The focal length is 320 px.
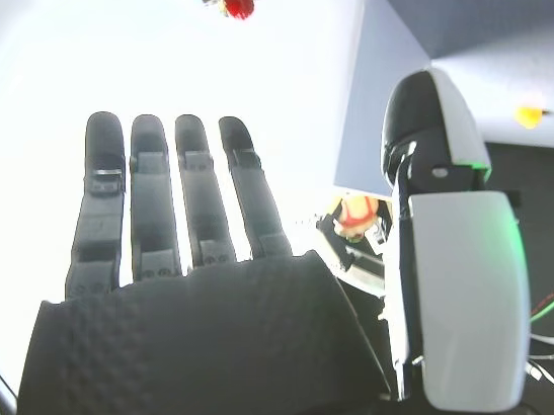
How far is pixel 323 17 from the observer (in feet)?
0.958

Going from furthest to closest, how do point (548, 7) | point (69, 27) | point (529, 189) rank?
point (529, 189) > point (69, 27) > point (548, 7)

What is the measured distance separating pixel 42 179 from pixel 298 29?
11.89 inches

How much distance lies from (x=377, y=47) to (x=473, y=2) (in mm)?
82

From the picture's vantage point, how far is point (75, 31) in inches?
13.45

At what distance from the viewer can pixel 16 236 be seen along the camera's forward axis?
334 millimetres

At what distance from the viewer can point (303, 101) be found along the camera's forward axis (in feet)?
1.017

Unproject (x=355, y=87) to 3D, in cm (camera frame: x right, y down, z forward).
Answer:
(6.9, -10.4, 28.8)

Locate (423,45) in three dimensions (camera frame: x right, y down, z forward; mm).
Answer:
(162, -179, 361)

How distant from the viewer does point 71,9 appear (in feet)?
1.101

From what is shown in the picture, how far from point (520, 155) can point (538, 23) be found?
685mm

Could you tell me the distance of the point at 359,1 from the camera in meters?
0.272

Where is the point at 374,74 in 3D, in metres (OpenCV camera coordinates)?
(0.089, -0.122, 0.304)

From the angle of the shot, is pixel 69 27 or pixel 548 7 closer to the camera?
pixel 548 7

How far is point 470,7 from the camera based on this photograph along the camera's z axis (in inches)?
10.76

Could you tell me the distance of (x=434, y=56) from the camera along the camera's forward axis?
384mm

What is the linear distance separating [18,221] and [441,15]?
461 mm

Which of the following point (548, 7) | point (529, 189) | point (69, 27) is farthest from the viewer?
point (529, 189)

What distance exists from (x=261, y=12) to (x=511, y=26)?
0.765ft

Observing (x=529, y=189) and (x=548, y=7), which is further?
(x=529, y=189)

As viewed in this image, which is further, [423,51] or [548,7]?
[423,51]

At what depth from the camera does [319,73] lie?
298 millimetres

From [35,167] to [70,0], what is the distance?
0.566 feet
